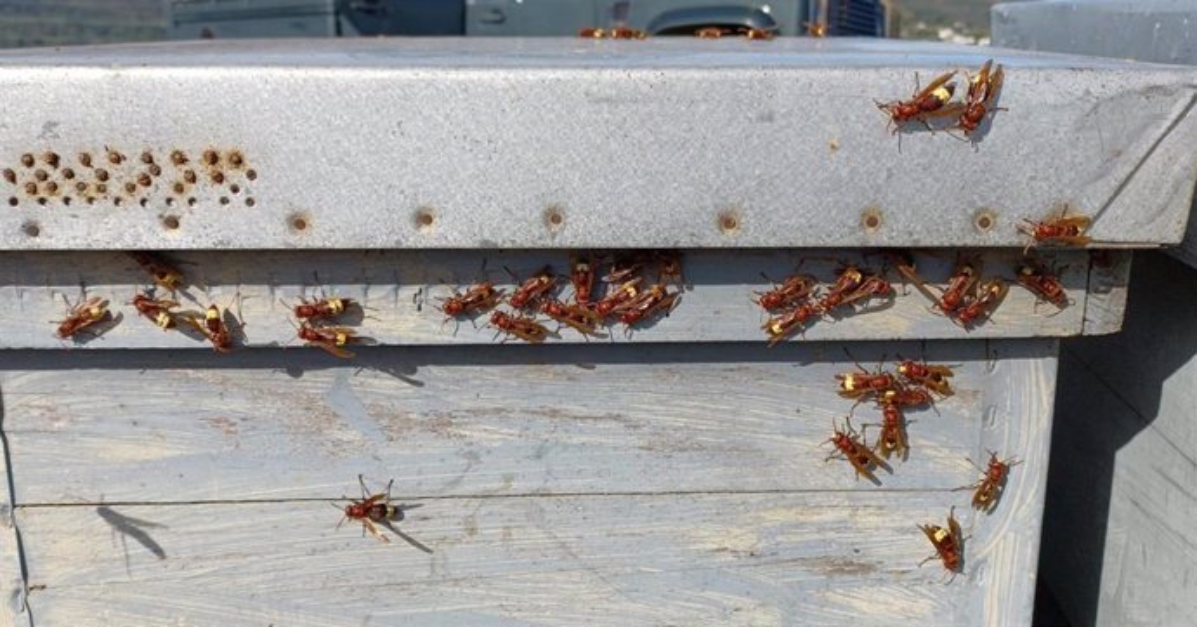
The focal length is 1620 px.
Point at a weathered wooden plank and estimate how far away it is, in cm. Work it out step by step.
Pixel: (1107, 292)
Endpoints: (1098, 334), (1116, 250)
Size in the image = √((1116 − 1098)² + (334 − 250)²) = 86 px
True size ≈ 3.5 cm
Depth = focal length × true size ÷ size in the image = 1620 × 3.5 ÷ 86 = 65.9 cm
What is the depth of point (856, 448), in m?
0.682
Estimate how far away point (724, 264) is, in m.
0.659
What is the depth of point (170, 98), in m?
0.613
